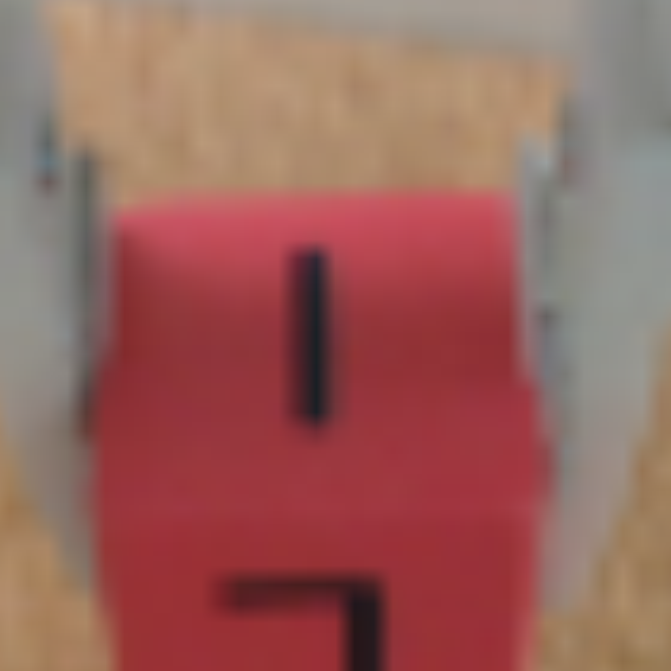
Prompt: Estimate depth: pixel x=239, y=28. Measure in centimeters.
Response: 36.0 centimeters

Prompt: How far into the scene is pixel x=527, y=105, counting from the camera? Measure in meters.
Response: 0.350 meters

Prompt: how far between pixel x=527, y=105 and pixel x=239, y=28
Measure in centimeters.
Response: 5.3 centimeters

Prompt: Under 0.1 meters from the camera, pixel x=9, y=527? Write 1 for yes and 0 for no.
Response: 0

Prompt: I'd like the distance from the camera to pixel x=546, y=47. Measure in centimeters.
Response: 35.9 centimeters

